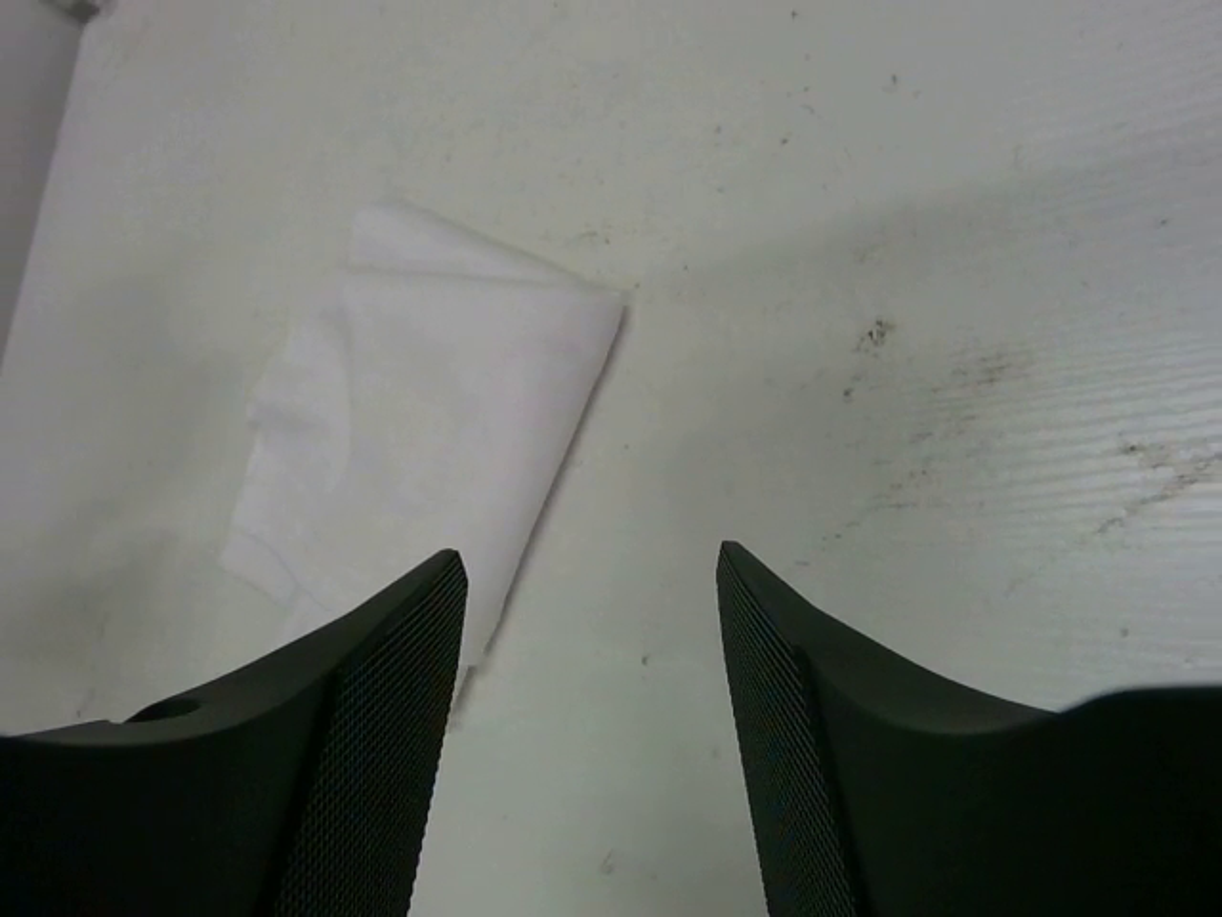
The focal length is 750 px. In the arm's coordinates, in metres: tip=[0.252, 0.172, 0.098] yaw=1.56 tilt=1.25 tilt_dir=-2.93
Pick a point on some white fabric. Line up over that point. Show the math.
White fabric: pixel (417, 409)
Spot straight below the gripper: (761, 603)
Error right in the picture ≈ -0.120 m
Error up in the picture ≈ 0.080 m
Picture right, in the arm's axes = (cos(yaw), sin(yaw)) = (cos(1.56), sin(1.56)) = (0.011, 1.000)
Picture up, in the arm's axes = (-sin(yaw), cos(yaw)) = (-1.000, 0.011)
Move = error right * picture right + error up * picture up = -0.120 * (0.011, 1.000) + 0.080 * (-1.000, 0.011) = (-0.081, -0.119) m
Goal = tip + move = (0.252, 0.172) + (-0.081, -0.119) = (0.171, 0.053) m
Distance to move = sqrt((-0.081)^2 + (-0.119)^2) = 0.144 m
Lined up before the move (within 0.02 m)? 0.144 >= 0.02, so no
